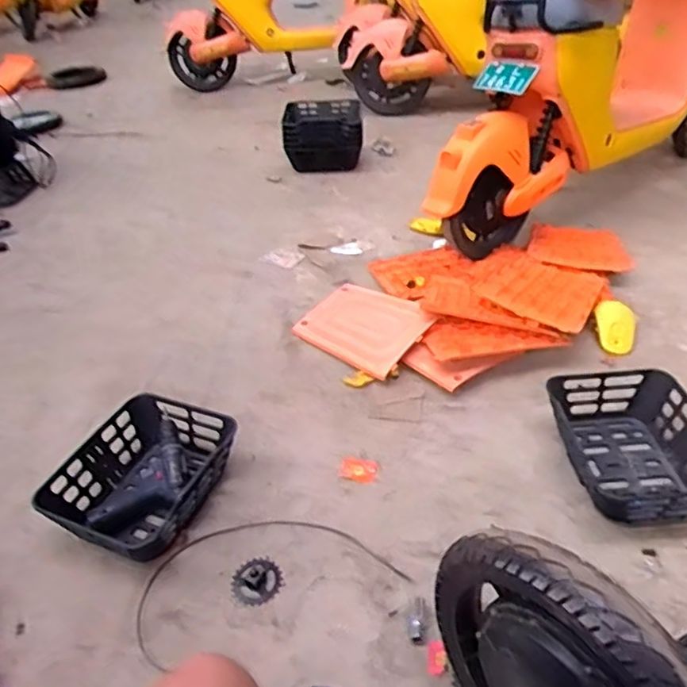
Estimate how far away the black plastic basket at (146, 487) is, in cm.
116.6
